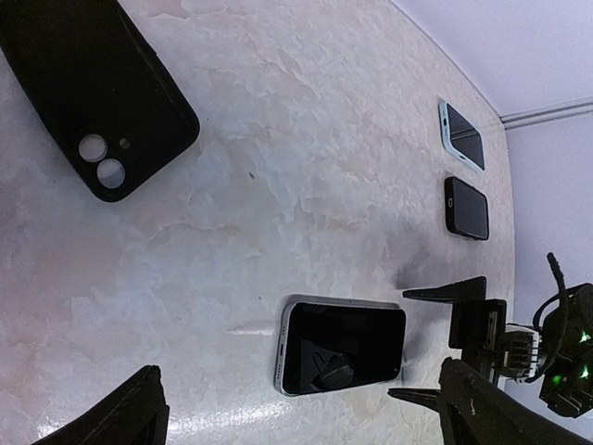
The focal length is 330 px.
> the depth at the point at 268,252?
Approximately 8.7 in
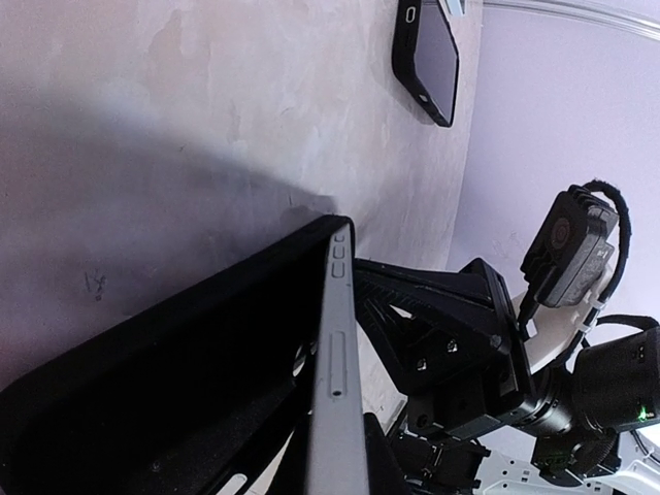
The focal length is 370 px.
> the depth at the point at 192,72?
Approximately 3.0 in
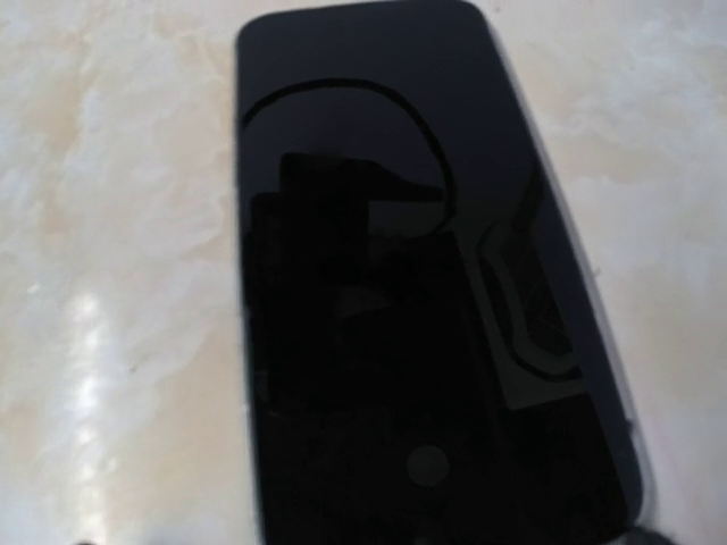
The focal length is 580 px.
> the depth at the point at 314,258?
Approximately 5.0 in
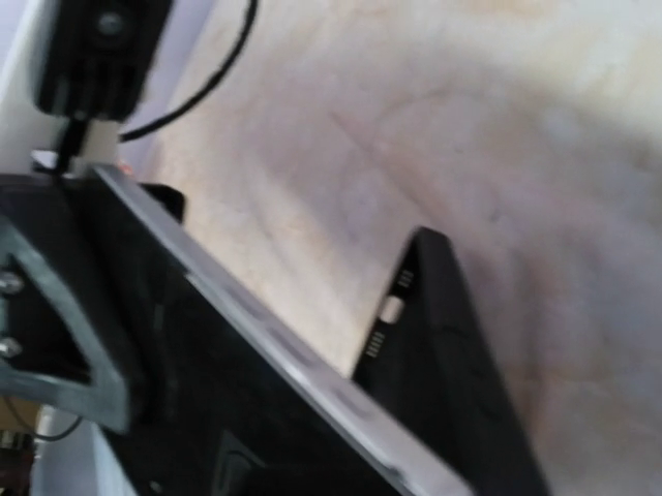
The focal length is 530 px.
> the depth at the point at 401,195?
Approximately 8.9 in
